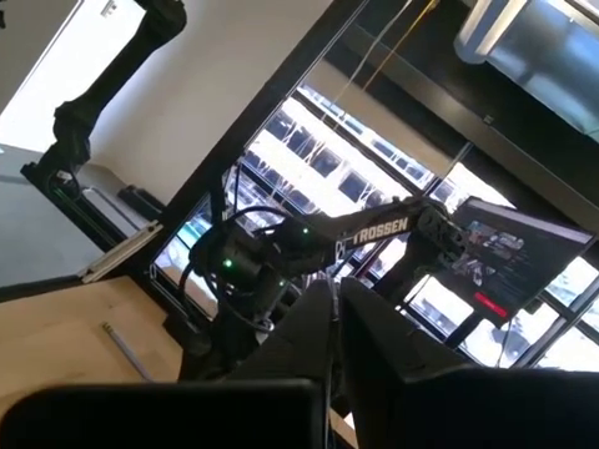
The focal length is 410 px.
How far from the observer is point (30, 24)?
242.4cm

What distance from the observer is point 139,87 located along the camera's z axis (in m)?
3.201

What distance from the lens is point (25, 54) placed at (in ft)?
8.072

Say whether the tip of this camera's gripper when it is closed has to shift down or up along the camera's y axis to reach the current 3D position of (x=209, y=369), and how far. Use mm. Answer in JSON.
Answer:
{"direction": "down", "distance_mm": 154}

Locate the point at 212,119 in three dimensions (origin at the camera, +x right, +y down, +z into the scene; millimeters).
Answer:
(-684, -833, 3188)

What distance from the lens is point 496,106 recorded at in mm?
3051

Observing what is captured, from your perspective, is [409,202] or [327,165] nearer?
[409,202]

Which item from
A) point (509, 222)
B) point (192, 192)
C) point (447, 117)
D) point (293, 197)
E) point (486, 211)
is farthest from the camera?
point (293, 197)

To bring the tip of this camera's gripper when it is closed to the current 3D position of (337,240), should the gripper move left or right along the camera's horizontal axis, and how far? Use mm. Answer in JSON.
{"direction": "right", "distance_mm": 40}

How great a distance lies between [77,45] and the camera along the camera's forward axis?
2.590m

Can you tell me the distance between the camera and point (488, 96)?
10.019ft

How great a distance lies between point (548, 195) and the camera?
304.5 cm

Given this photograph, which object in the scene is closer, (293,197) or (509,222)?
(509,222)

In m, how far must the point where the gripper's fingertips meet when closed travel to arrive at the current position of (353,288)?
0.014

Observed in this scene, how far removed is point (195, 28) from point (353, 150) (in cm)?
155.2

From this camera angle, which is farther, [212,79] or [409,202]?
[212,79]

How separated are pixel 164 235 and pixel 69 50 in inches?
99.74

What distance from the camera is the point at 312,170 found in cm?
339.1

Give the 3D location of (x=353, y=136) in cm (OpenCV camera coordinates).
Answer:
(44.0, -71.4, 330.2)

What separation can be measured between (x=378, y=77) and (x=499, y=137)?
1.029 meters

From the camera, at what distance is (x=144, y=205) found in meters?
3.340

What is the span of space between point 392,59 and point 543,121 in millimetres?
1209

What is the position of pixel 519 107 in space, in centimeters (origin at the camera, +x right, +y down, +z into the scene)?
(164.0, -86.9, 302.7)

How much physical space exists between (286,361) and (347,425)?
2.637 ft

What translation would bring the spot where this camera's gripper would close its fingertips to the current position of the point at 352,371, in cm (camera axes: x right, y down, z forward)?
(0.2, 1.2, -2.6)

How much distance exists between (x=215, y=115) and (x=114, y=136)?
884 millimetres

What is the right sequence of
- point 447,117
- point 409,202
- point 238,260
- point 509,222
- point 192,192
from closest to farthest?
point 238,260 → point 409,202 → point 192,192 → point 509,222 → point 447,117
